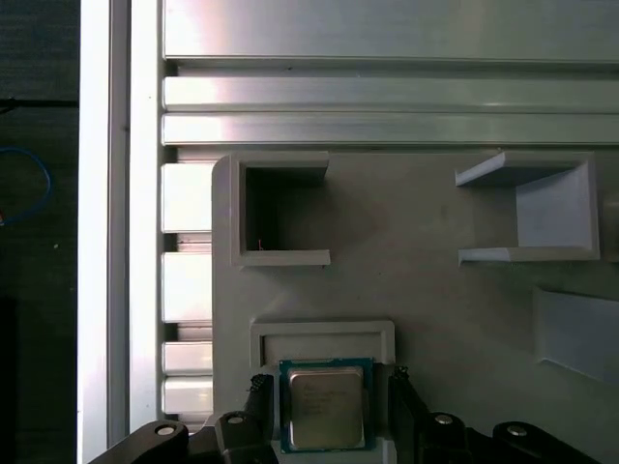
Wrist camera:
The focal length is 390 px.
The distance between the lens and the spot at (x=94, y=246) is 17.0 centimetres.
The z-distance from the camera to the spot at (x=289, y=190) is 16.8 centimetres.
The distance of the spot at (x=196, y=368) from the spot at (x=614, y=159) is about 21.3 centimetres.
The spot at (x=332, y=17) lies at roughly 17.7 centimetres from the camera.
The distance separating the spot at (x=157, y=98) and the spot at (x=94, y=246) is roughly 7.3 centimetres.
